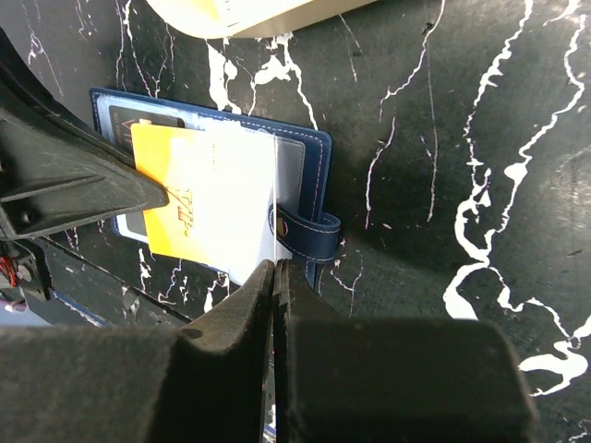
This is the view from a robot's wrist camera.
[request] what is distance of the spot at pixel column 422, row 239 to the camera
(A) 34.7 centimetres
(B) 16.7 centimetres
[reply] B
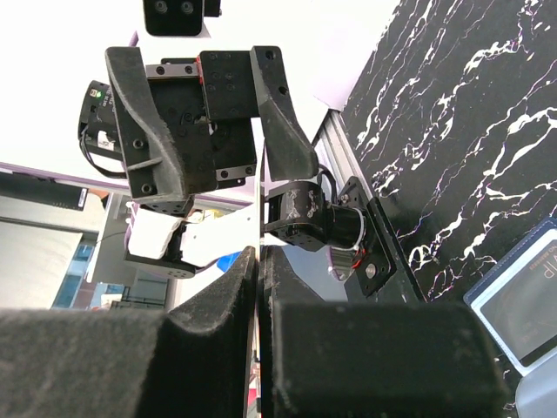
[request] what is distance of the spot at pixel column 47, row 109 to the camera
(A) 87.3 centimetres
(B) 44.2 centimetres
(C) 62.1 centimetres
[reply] C
